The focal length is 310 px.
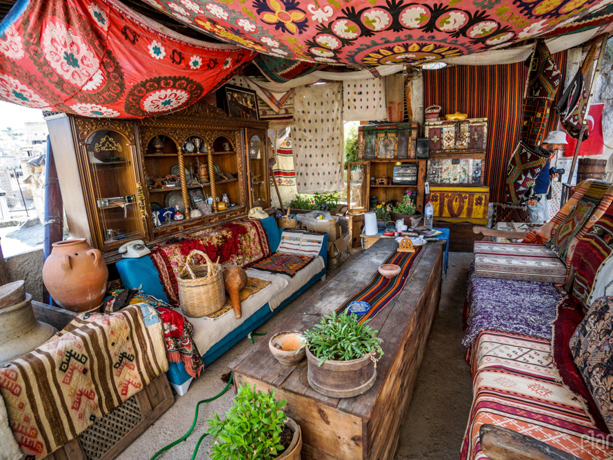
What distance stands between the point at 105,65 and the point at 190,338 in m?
1.95

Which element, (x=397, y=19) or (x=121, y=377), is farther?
(x=121, y=377)

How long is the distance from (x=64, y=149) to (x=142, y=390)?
198 centimetres

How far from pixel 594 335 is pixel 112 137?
12.3 feet

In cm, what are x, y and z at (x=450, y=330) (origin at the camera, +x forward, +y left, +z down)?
(297, -141, 98)

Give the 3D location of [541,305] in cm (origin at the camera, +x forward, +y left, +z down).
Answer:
(216, -170, 55)

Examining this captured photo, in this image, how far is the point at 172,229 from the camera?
332 centimetres

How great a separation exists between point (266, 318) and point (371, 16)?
8.84 feet

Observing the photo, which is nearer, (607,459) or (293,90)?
(607,459)

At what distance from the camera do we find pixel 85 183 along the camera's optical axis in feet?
8.59

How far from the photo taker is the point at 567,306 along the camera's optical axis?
2138 millimetres

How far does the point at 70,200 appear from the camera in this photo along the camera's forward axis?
2.71 meters

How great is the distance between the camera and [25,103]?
7.33ft

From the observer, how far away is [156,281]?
2.82 meters

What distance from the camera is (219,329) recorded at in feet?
8.49

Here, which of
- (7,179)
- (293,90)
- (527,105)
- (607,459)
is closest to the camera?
(607,459)

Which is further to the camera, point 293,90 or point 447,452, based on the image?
point 293,90

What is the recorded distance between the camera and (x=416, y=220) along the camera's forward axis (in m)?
4.14

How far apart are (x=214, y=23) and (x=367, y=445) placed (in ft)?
7.57

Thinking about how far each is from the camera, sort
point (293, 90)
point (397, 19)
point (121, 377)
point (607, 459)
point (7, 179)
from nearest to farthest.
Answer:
point (607, 459)
point (397, 19)
point (121, 377)
point (7, 179)
point (293, 90)

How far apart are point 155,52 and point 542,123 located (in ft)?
14.9

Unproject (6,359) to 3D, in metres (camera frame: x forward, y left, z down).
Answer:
(1.74, 1.62, 0.70)

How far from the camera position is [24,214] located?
12.0 ft
